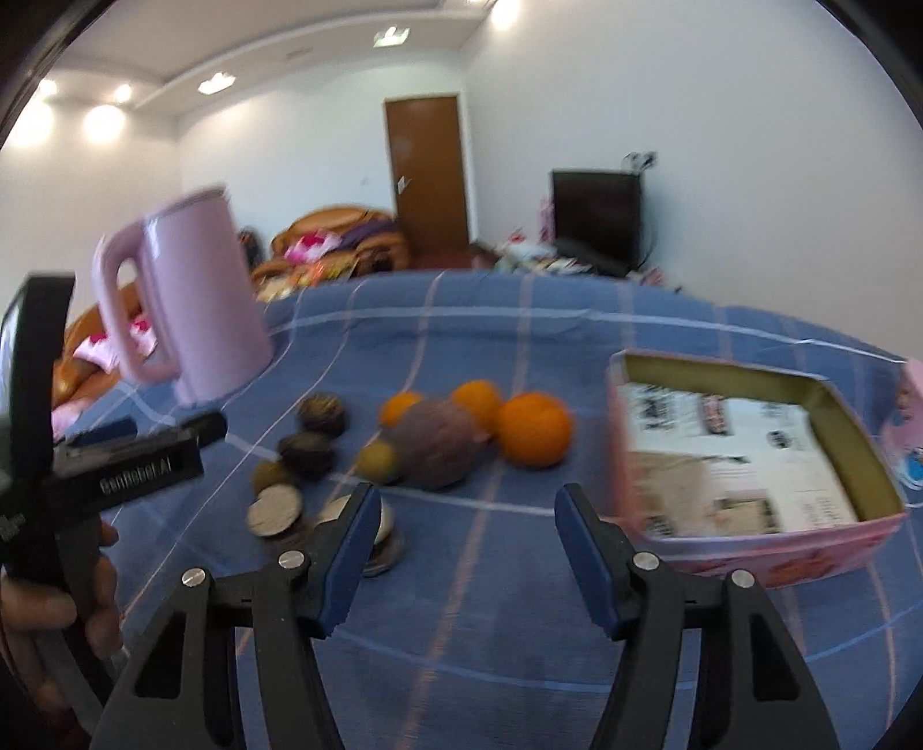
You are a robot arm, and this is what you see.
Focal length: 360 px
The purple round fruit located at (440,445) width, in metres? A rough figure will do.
0.05
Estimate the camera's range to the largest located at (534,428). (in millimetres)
192
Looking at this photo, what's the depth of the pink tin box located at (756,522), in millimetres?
143
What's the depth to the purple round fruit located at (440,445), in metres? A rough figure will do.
0.18
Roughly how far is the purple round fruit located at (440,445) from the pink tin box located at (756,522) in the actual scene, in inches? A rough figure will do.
7
